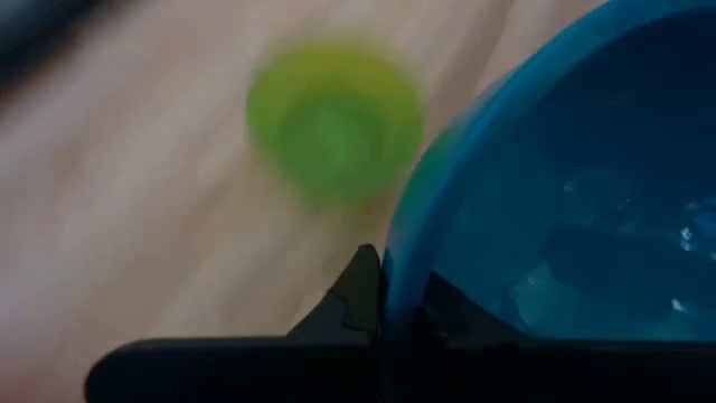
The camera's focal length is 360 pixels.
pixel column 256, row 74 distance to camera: 28.2 centimeters
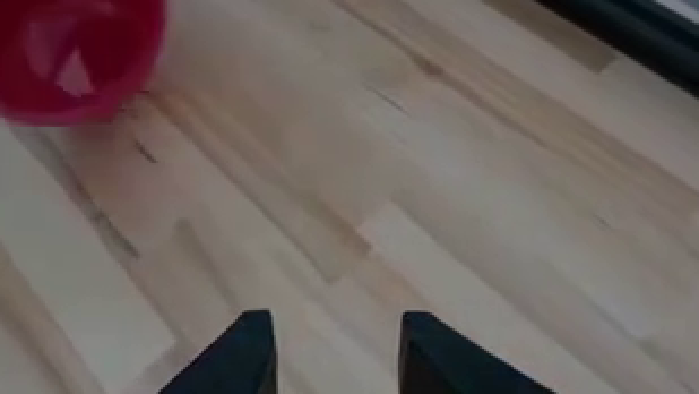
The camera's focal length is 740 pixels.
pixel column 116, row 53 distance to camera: 39.2 centimeters
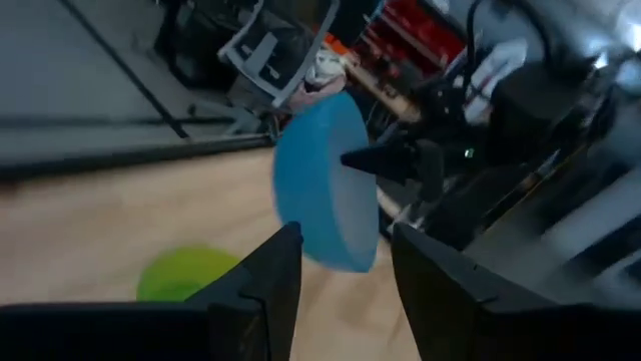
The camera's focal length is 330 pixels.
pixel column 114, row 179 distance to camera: 37.7 centimeters
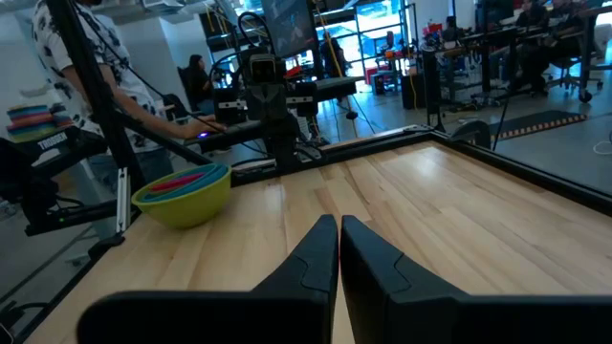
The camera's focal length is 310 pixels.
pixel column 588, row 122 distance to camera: 284.2 centimeters
